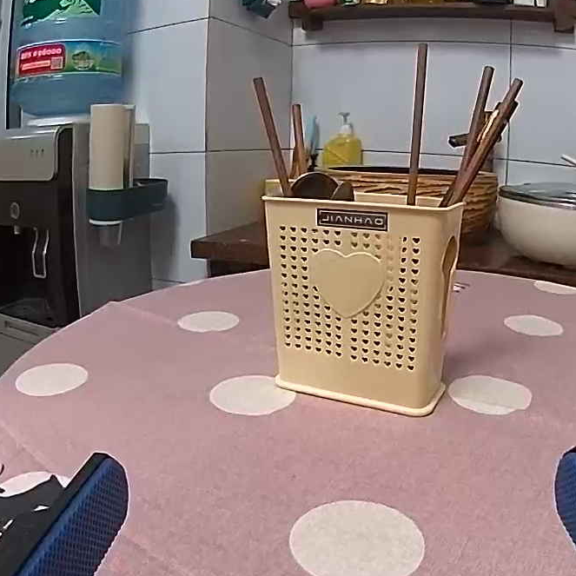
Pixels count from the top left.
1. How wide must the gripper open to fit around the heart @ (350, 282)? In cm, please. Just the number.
5.3
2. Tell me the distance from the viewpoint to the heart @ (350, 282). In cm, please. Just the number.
38.1
